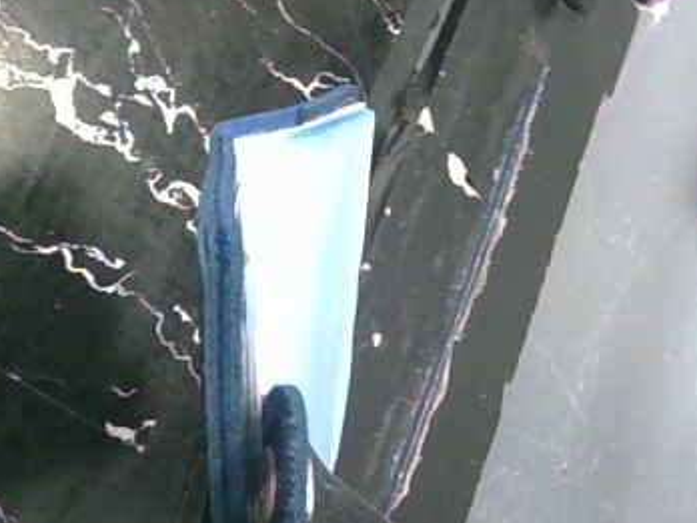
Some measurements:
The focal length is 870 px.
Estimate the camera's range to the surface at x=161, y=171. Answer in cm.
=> Approximately 27.3 cm
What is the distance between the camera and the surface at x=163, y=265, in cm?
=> Approximately 27.4 cm
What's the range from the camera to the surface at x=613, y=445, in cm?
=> Approximately 51.2 cm
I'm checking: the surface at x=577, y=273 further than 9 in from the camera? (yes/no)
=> Yes
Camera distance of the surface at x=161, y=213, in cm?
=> Approximately 27.3 cm
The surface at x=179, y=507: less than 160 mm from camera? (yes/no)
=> Yes
